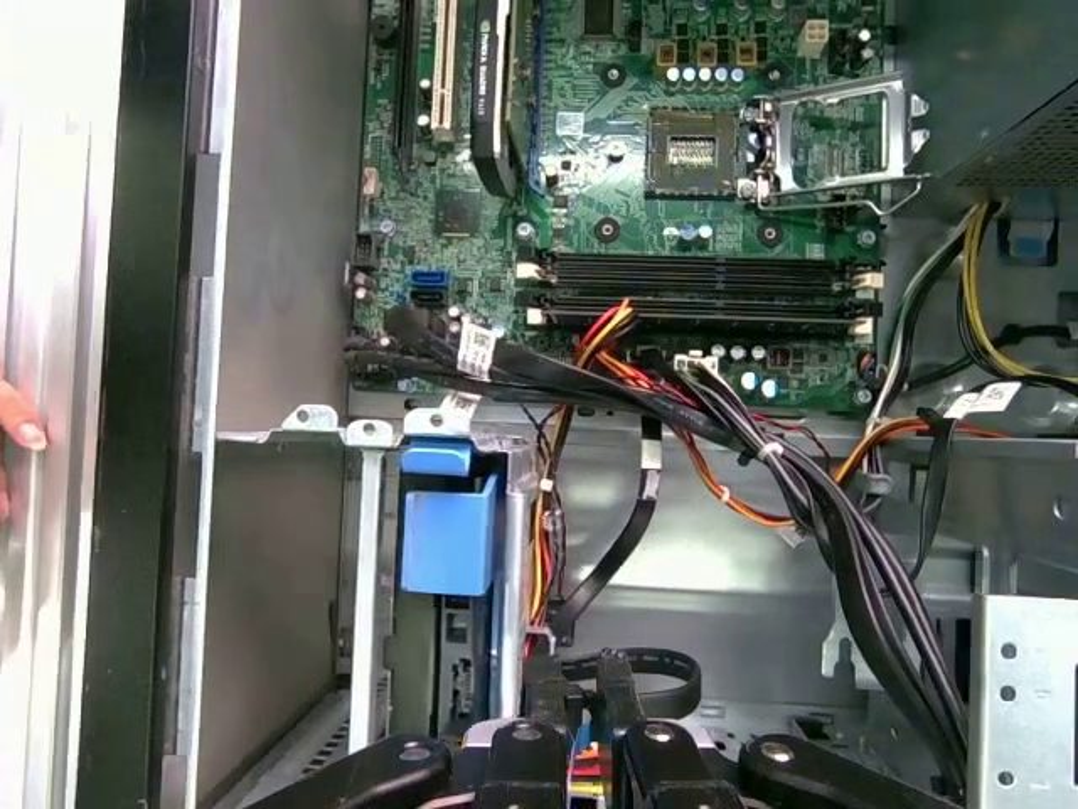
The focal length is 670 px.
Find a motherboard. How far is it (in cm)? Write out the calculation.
Pixel: (566, 159)
Endpoints: (361, 196), (859, 206)
Size in the image = sqrt((859 - 361)**2 + (206 - 196)**2) = 498 px
Actual size ~ 23.0 cm
Distance from the camera = focal length * actual size / size in the image = 670 * 23.0 / 498 = 30.9 cm
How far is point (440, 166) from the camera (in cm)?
31.9
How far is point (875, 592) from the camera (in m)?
0.20
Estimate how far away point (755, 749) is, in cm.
10.8
